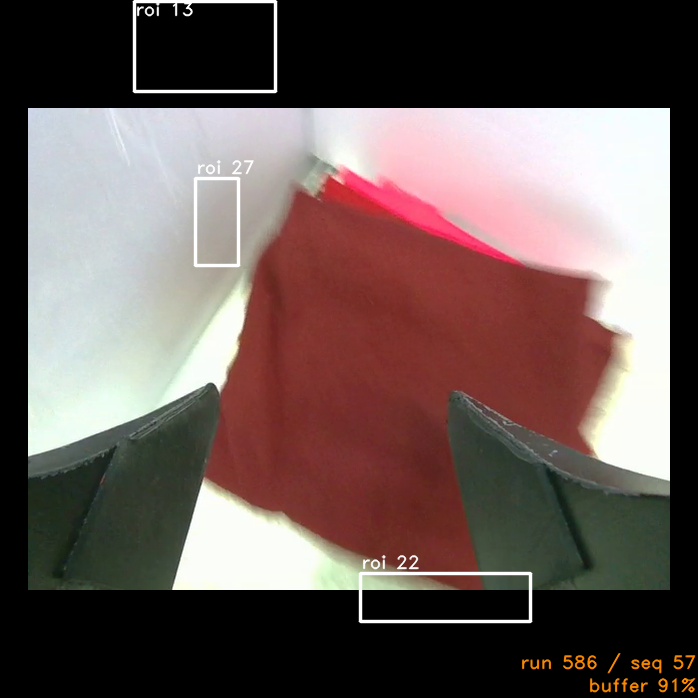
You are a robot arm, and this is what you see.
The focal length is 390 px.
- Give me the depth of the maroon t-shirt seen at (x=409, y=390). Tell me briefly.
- About 28.6 cm from the camera.
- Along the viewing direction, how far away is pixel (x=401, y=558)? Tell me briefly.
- Around 26.4 cm.
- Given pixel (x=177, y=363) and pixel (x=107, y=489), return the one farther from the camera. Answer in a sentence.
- It's pixel (x=177, y=363).
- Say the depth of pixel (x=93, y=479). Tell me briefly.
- Depth: 7.7 cm.
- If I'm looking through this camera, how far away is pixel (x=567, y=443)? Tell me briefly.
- About 27.9 cm.
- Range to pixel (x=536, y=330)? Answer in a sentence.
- Its depth is about 29.8 cm.
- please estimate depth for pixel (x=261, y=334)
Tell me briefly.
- 29.7 cm or so.
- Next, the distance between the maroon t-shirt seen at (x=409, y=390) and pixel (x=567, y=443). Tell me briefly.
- Roughly 11.9 cm in a straight line.
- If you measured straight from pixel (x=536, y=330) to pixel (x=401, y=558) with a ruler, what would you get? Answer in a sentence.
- That's roughly 19.2 cm.
